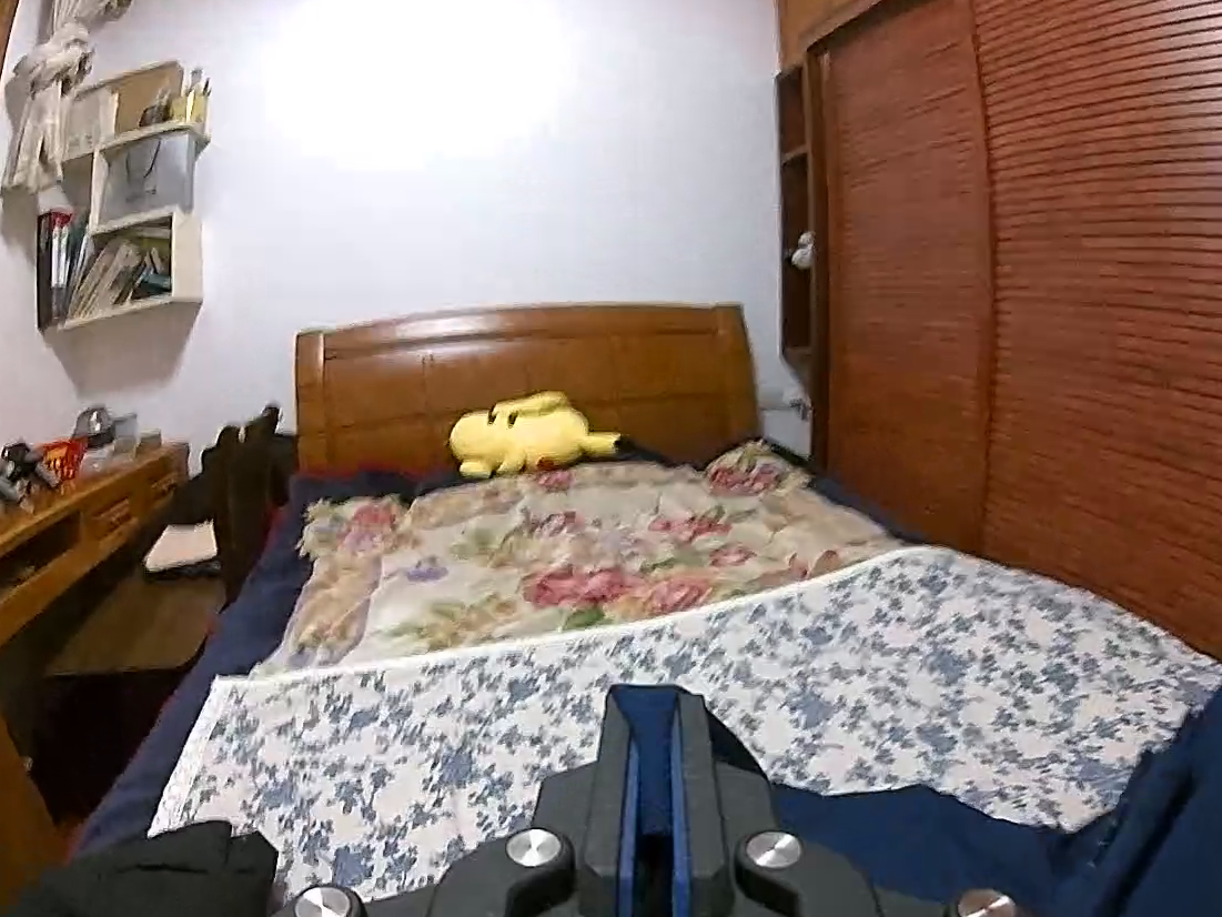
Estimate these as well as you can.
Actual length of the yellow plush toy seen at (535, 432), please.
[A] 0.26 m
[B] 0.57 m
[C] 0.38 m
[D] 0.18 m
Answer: [C] 0.38 m
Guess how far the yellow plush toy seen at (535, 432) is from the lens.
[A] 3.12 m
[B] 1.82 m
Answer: [B] 1.82 m
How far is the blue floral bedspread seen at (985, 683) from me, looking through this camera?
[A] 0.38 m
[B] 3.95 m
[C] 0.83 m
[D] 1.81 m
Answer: [C] 0.83 m
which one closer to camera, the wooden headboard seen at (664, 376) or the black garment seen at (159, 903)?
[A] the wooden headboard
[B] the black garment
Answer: [B] the black garment
